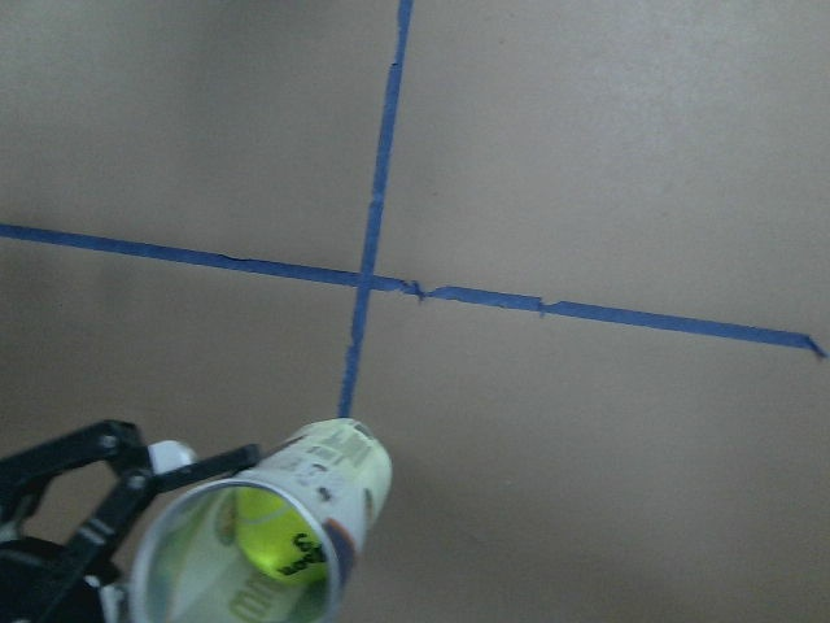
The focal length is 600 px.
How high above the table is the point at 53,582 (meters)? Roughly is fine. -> 0.22 m
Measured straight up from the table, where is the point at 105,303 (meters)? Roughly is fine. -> 0.00 m
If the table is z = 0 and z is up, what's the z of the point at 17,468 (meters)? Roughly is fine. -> 0.21 m
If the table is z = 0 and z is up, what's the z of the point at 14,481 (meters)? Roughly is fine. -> 0.21 m
